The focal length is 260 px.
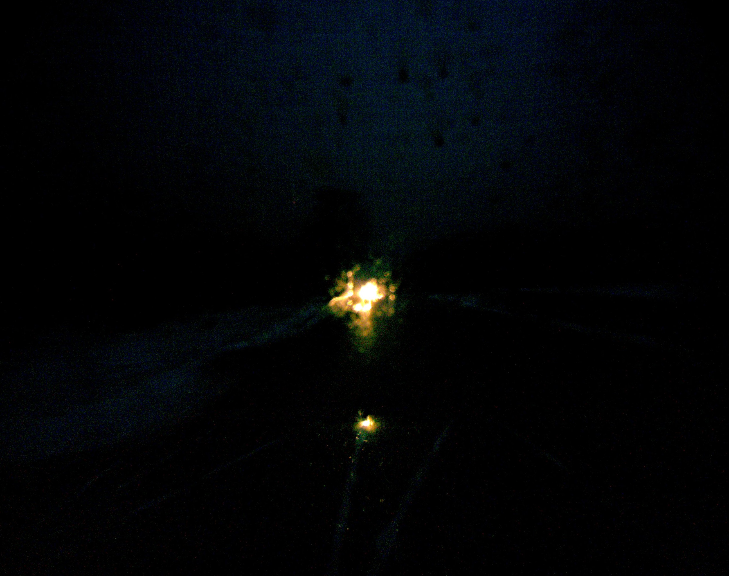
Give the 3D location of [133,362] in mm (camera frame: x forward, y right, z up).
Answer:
(7624, -6921, -2136)

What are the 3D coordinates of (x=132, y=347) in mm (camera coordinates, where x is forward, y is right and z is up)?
(10264, -9341, -2269)

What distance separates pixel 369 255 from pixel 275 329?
88.6 feet

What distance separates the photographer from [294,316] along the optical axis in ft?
54.7

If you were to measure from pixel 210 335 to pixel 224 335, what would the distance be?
1149mm

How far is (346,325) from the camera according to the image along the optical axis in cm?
1112

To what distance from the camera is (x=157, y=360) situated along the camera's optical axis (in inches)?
310

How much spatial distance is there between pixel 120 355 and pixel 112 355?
0.32 m

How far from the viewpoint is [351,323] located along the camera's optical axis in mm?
11651

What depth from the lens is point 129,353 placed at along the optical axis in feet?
29.6

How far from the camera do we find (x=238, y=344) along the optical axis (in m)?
8.55

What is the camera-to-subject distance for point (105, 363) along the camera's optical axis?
782 cm

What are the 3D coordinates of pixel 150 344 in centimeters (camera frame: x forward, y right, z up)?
(1071, -903, -224)

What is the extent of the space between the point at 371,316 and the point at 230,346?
7442mm

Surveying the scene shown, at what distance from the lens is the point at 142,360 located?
311 inches

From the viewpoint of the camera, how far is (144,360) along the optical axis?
7.81 meters
